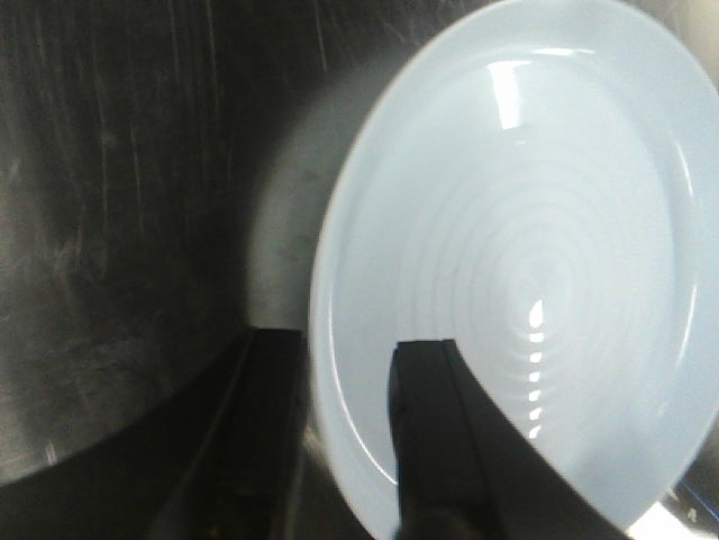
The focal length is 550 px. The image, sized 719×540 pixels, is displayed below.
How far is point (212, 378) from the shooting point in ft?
0.295

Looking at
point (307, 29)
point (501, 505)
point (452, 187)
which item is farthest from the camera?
point (452, 187)

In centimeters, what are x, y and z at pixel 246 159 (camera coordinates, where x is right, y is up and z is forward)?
(-2.9, 2.5, 15.8)

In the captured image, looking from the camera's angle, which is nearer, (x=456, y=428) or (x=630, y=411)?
(x=456, y=428)

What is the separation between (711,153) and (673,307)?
68 millimetres

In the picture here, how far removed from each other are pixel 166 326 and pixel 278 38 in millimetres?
86

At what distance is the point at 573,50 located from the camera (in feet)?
0.630

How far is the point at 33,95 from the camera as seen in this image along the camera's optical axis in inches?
5.24

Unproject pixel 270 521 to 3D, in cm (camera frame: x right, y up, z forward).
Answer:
(-1.0, -3.4, 7.0)

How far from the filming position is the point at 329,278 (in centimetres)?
16.0

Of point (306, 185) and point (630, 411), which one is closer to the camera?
point (306, 185)

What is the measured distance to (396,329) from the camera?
177 mm

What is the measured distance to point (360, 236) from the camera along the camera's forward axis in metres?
0.173

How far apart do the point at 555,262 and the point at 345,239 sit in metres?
0.082

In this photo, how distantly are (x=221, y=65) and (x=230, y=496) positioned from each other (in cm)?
11.7

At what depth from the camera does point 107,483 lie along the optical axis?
62mm

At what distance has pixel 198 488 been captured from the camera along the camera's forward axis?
0.066 metres

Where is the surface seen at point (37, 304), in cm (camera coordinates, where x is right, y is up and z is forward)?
(-7.7, -1.4, 13.8)

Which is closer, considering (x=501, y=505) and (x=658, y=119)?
(x=501, y=505)

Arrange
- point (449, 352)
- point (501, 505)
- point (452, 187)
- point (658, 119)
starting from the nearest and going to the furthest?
point (501, 505) < point (449, 352) < point (452, 187) < point (658, 119)

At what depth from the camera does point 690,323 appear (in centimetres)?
22.9

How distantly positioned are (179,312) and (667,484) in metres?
0.205

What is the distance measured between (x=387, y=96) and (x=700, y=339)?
167 mm
